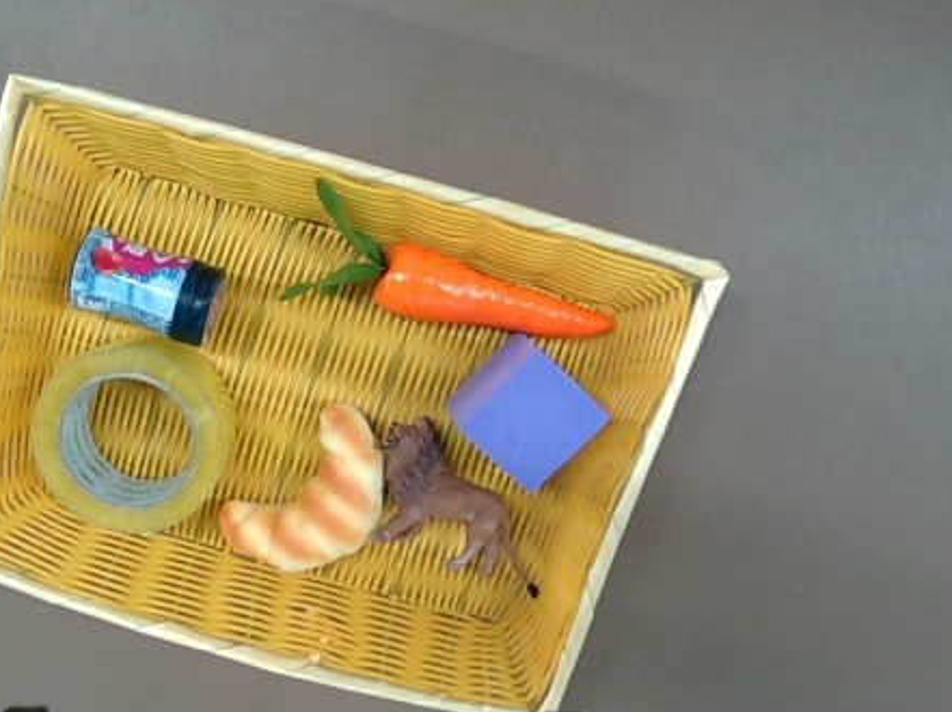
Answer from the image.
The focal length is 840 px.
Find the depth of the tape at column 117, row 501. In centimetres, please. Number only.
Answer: 48.9
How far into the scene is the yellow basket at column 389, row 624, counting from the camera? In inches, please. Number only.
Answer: 20.9
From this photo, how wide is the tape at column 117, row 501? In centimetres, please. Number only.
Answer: 11.4
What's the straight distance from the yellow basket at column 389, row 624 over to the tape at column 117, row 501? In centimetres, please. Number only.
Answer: 18.5
